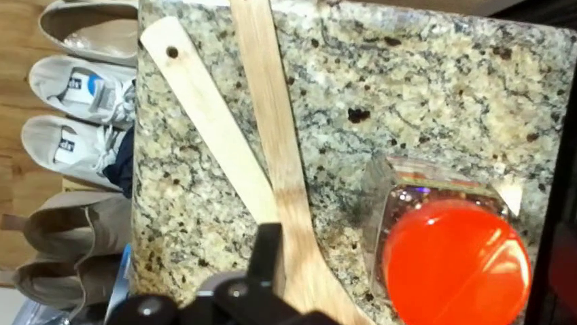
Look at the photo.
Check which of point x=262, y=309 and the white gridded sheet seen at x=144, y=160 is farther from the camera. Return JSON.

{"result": null}

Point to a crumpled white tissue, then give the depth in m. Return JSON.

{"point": null, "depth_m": null}

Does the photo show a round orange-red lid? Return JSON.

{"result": true}

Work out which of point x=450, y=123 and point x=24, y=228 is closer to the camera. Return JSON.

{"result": "point x=450, y=123"}

